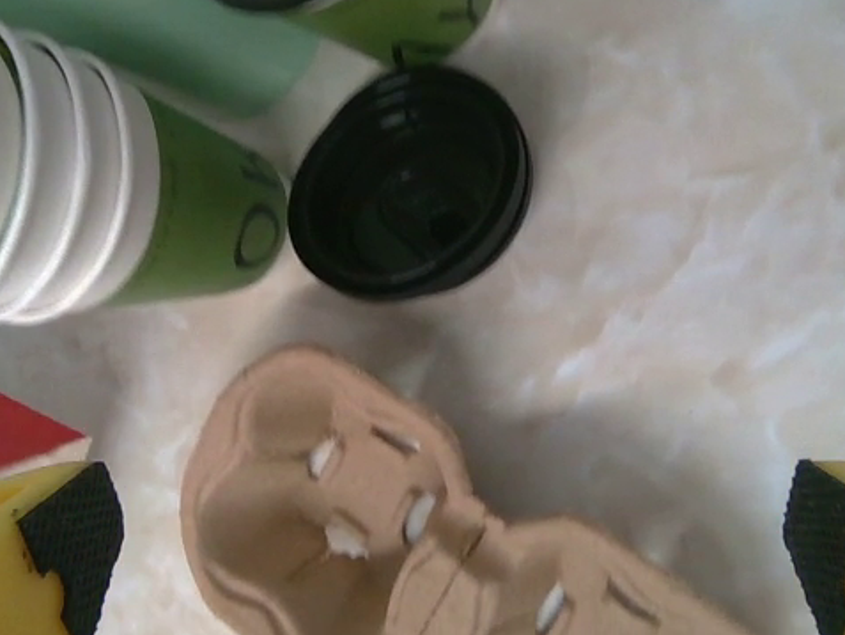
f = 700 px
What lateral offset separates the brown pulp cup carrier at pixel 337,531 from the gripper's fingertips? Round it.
left by 5 cm

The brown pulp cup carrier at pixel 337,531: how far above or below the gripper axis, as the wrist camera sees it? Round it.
down by 16 cm

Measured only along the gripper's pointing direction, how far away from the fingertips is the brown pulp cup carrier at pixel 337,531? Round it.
about 13 cm

